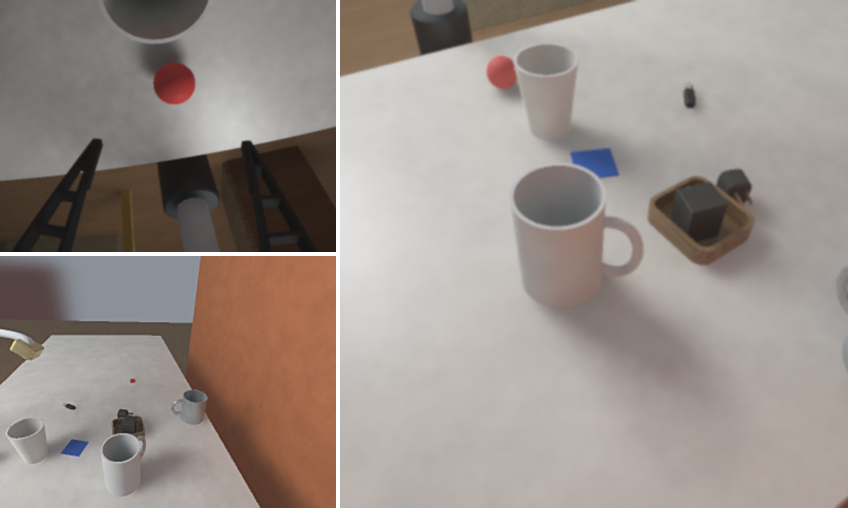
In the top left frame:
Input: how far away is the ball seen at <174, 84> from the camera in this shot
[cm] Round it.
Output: 27 centimeters
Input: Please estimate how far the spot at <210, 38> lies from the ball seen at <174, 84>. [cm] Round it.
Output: 7 centimeters
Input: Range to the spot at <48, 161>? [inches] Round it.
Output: 14 inches
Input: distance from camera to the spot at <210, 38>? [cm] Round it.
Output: 28 centimeters
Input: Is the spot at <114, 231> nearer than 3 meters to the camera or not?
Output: yes
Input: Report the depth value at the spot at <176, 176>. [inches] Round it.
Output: 17 inches
